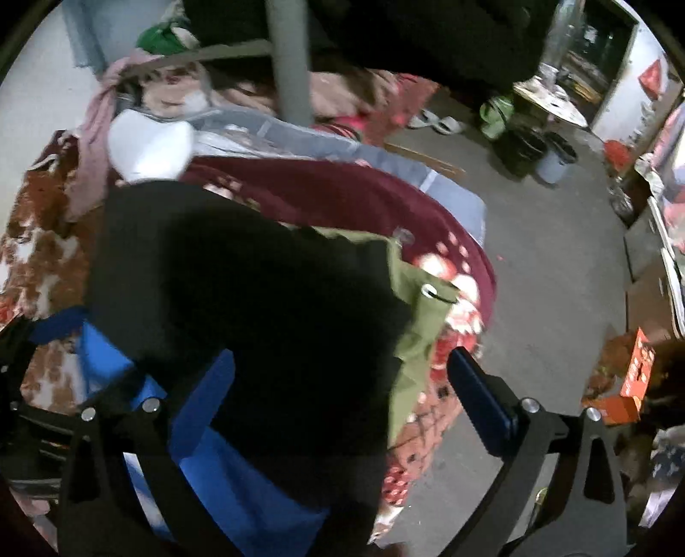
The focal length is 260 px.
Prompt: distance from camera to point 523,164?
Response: roughly 1173 millimetres

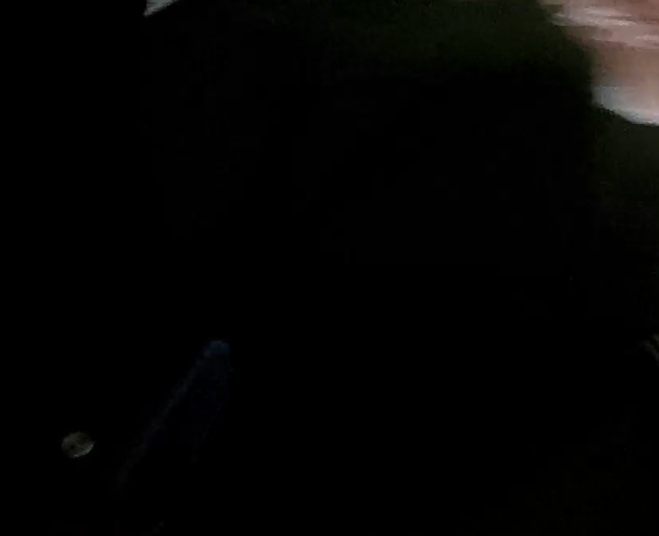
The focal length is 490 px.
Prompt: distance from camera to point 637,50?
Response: roughly 222 millimetres

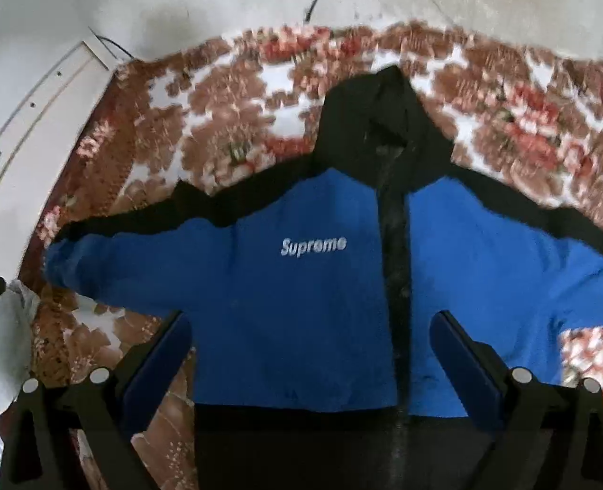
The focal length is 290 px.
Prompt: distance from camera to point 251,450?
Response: roughly 302 millimetres

